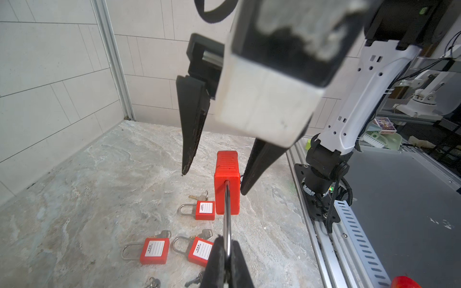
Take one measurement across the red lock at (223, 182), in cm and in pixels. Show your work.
True size ≈ 2.0 cm
Edges: (214, 182), (240, 182)
Size in the image = 240 − 214 = 26 px
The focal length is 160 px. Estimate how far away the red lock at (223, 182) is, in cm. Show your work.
Depth = focal length × true size ÷ size in the image = 160 × 2.0 ÷ 26 = 12.3 cm
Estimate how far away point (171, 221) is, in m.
0.380
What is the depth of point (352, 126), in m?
0.334
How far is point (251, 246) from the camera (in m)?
0.347
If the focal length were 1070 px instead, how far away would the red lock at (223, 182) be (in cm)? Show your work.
Depth = focal length × true size ÷ size in the image = 1070 × 2.0 ÷ 26 = 82.3 cm
